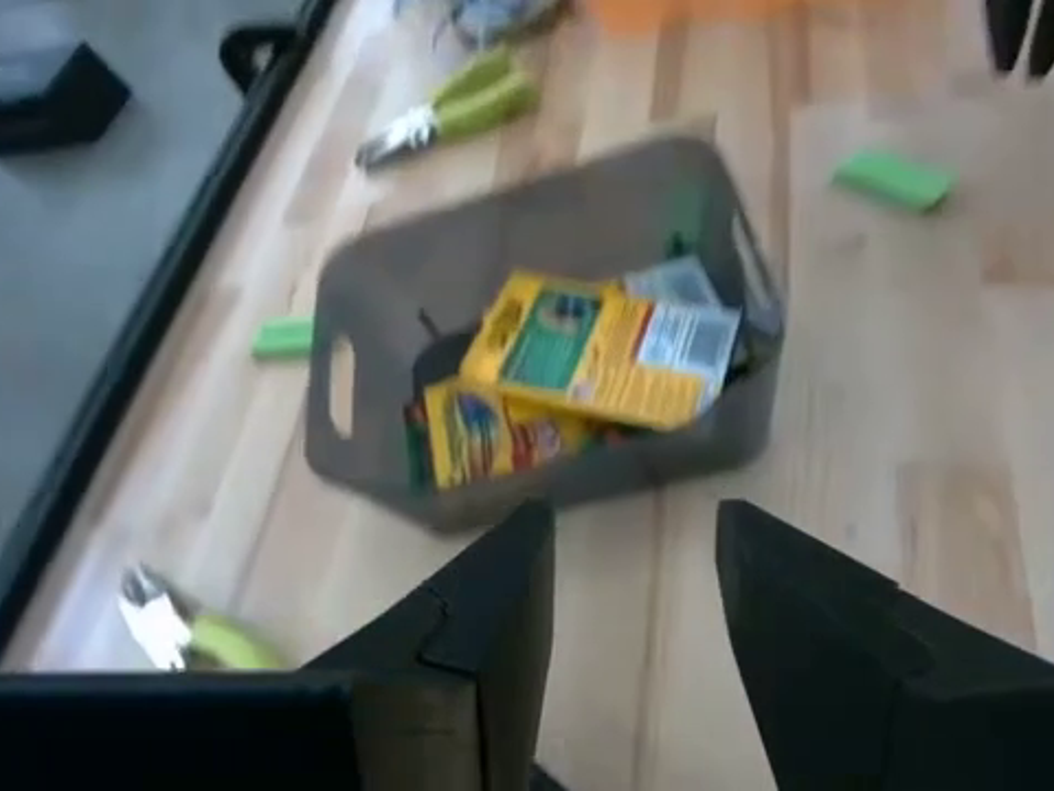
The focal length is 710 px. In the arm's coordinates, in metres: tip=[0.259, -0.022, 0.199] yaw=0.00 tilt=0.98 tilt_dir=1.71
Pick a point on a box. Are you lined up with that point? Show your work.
Box: at (576, 227)
Spot straight below the gripper: (711, 750)
Gap right in the picture ~ -0.038 m
Gap up in the picture ~ 0.230 m
Picture right, in the arm's axes = (cos(yaw), sin(yaw)) = (cos(0.00), sin(0.00)) = (1.000, 0.000)
Picture up, in the arm's axes = (-sin(yaw), cos(yaw)) = (0.000, 1.000)
Move = gap right * picture right + gap up * picture up = -0.038 * (1.000, 0.000) + 0.230 * (0.000, 1.000) = (-0.038, 0.230) m
New position = tip + move = (0.259, -0.022) + (-0.038, 0.230) = (0.221, 0.208) m
Length of the move = sqrt((-0.038)**2 + 0.230**2) = 0.233 m
Lined up (within 0.02 m)? 0.233 >= 0.02, so no
